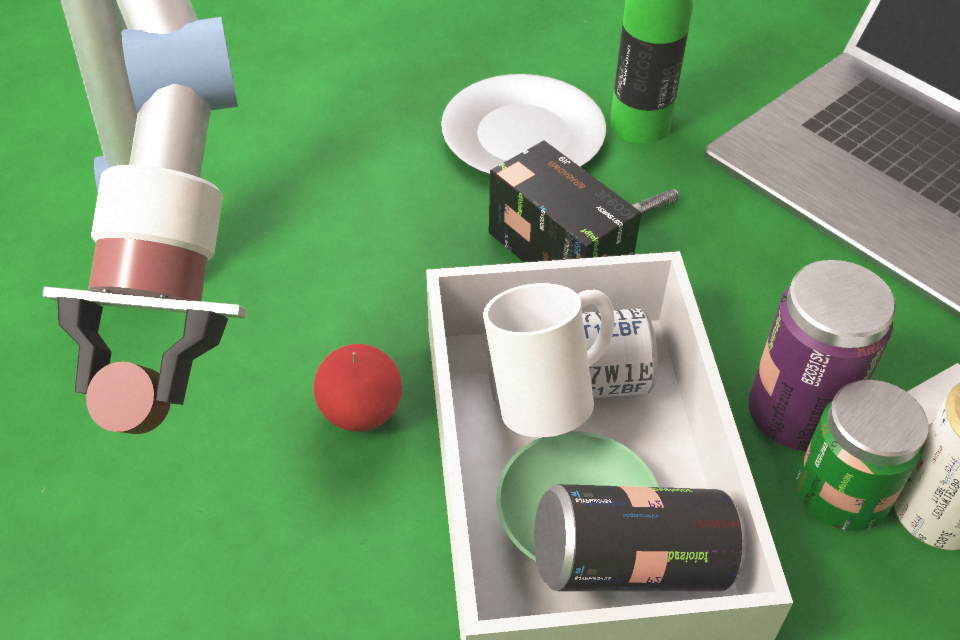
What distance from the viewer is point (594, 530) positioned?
655 millimetres

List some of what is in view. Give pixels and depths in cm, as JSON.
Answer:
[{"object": "mug", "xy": [546, 358], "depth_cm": 71.1}, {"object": "jar", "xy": [819, 347], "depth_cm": 73.2}]

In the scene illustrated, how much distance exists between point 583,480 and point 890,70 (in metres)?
0.598

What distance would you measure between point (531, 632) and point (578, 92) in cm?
60.3

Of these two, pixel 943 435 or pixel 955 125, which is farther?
pixel 955 125

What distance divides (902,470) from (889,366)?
0.178 m

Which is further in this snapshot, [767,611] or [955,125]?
[955,125]

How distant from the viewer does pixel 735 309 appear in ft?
2.997

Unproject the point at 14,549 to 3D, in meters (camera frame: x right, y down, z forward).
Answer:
(-0.326, 0.161, 0.759)

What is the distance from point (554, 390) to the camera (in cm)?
72.5

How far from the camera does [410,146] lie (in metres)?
1.047

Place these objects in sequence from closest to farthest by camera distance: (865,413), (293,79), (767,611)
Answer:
(767,611)
(865,413)
(293,79)

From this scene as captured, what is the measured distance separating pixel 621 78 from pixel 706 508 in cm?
47.8

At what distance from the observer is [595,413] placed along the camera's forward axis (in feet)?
2.748

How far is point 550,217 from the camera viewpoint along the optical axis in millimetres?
876

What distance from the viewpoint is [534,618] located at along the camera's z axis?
649 millimetres

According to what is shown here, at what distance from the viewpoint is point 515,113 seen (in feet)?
3.527

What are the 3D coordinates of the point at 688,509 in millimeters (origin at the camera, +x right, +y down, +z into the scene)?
(131, 119, 681)
